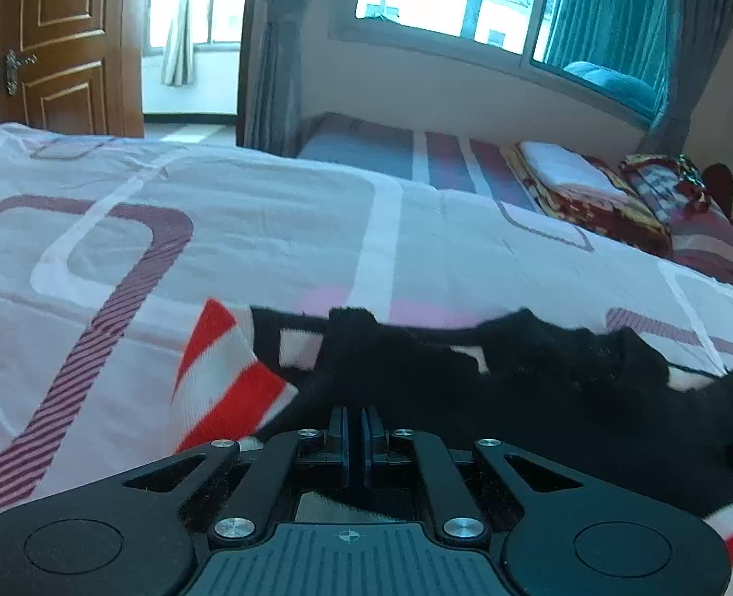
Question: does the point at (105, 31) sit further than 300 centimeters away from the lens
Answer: no

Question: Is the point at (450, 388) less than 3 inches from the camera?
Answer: no

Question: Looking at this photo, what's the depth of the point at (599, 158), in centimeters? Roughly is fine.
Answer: The point at (599, 158) sits about 156 centimeters away.

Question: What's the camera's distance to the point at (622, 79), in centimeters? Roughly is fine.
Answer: Roughly 163 centimeters.

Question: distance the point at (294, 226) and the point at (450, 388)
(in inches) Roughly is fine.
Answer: They're about 7 inches apart.

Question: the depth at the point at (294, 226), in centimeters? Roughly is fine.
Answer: It's 28 centimeters away.

